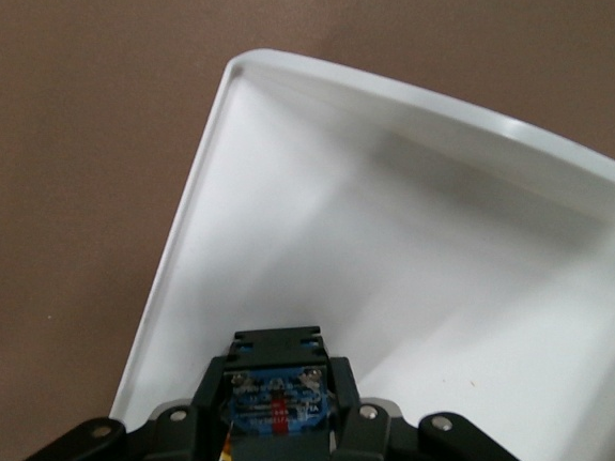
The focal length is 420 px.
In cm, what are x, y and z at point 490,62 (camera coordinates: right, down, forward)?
(10.0, -9.2, 22.3)

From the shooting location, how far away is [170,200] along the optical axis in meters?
0.219

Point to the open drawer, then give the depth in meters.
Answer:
(412,237), 0.179 meters

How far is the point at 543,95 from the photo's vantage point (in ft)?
0.758

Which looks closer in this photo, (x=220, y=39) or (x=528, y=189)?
(x=528, y=189)

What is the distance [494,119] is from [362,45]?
13.8 centimetres

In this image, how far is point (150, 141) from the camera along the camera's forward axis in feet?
0.693

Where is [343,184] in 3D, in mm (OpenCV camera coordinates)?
(15, -19, 174)

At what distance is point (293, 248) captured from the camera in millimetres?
177

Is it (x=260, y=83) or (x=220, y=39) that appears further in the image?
(x=220, y=39)

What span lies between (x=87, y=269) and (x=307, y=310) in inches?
4.95

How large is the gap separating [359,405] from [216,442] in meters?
0.048

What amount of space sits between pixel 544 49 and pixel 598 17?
0.112ft

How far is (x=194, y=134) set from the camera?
0.699 feet

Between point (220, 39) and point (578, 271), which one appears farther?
point (220, 39)

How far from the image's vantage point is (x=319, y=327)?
17.6cm

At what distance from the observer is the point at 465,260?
0.175 meters

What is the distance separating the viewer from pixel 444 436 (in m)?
0.102
